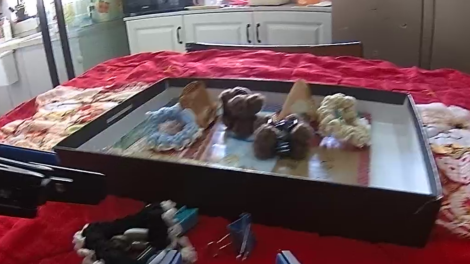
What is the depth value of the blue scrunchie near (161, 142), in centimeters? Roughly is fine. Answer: 33 centimeters
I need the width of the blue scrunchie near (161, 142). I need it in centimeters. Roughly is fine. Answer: 5 centimeters
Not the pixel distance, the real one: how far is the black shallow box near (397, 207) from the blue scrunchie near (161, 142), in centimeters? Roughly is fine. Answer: 23 centimeters
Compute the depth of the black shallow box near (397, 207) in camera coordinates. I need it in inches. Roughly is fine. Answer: 8 inches
